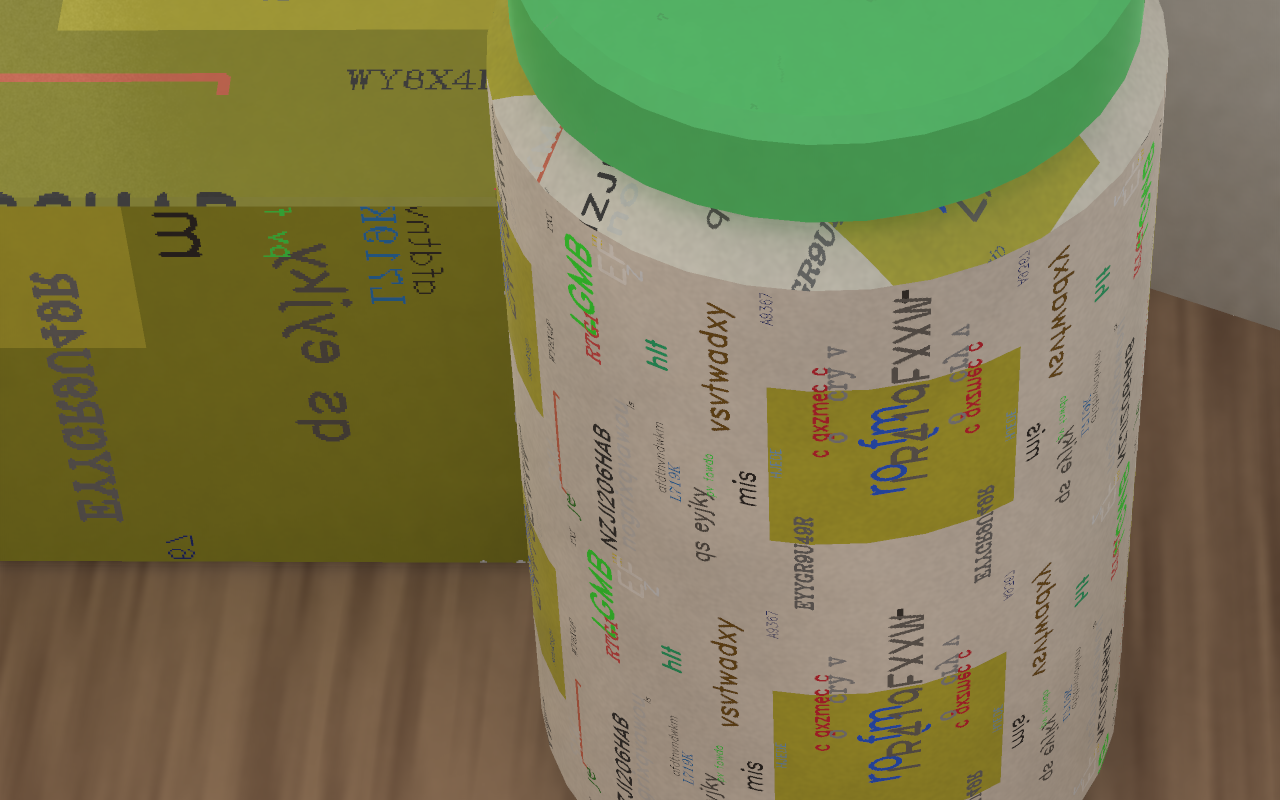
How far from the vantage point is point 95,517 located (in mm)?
551

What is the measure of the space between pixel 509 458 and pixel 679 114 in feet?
0.418

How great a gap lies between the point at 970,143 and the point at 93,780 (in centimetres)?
17.2

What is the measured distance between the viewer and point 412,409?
0.533 m

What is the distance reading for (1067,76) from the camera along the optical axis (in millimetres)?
422

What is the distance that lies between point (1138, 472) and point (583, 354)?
13.4 centimetres

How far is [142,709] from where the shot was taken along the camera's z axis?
0.543 m

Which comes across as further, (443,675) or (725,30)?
(443,675)

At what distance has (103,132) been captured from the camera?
20.26 inches

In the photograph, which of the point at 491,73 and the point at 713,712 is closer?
the point at 491,73

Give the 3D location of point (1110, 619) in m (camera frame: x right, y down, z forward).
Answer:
(0.056, 0.026, 0.500)

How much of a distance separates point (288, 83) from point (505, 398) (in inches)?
1.91

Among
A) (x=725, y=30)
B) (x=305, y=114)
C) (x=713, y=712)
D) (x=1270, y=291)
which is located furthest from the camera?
(x=1270, y=291)

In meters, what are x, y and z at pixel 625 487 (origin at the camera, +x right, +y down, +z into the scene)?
(-0.002, 0.010, 0.463)

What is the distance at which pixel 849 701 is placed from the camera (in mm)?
478

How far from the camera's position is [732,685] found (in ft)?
1.571

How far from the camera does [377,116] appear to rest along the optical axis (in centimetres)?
51.5

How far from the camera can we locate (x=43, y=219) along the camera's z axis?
509 mm

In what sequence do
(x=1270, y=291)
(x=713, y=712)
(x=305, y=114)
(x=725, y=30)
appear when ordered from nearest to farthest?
(x=725, y=30)
(x=713, y=712)
(x=305, y=114)
(x=1270, y=291)

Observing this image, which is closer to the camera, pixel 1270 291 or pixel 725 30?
pixel 725 30

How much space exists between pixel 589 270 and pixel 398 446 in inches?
4.08

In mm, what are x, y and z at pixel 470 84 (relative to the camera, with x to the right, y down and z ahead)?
(-21, -39, 518)

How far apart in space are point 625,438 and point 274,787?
10.0cm
